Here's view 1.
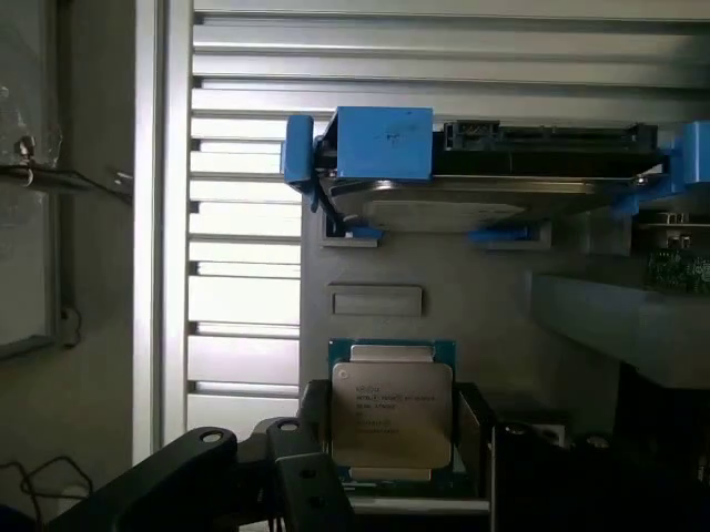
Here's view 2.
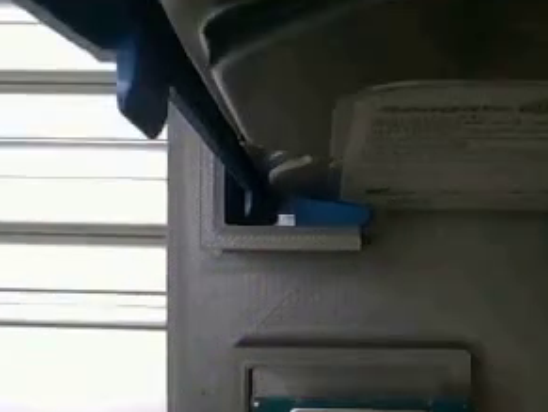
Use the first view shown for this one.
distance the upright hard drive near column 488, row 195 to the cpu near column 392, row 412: 7.5 cm.
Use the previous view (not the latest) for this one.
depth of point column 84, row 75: 107.7 cm.
